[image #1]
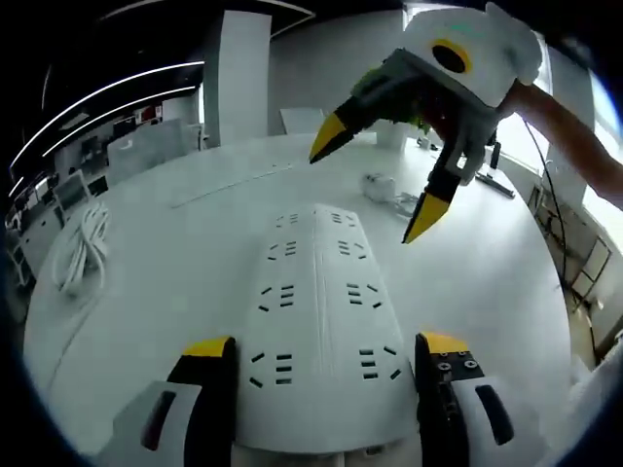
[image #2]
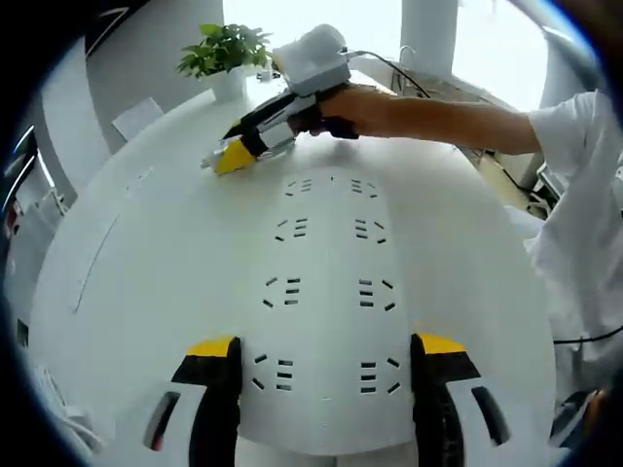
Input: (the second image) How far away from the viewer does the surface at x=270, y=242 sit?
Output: 134 mm.
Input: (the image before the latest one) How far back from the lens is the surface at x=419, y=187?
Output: 376 mm.
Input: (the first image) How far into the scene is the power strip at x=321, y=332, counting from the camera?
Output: 96 mm.
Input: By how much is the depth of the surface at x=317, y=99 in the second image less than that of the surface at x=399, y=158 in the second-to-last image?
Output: 429 mm.
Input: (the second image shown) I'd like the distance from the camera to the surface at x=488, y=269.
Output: 143 mm.
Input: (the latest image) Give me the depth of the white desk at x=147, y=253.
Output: 162 mm.
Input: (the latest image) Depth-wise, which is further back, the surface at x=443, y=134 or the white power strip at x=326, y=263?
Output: The surface at x=443, y=134.
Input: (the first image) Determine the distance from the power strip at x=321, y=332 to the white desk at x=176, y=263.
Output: 168 mm.
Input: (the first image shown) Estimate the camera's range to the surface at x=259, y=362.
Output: 85 mm.
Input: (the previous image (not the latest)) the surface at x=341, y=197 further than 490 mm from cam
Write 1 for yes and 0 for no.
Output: 0
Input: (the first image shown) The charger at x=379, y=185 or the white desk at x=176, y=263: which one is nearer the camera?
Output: The white desk.
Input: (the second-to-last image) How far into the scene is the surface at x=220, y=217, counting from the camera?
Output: 247 mm.
